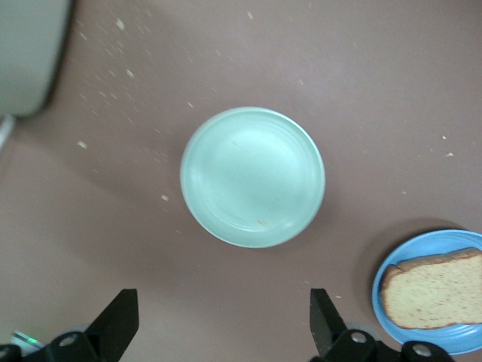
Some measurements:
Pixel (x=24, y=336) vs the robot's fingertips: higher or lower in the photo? lower
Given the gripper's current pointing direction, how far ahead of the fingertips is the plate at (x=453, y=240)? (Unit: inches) around 9.3 in
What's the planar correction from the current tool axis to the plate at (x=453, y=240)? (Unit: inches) 11.9 in right / 1.5 in down
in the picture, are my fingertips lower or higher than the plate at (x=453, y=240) lower
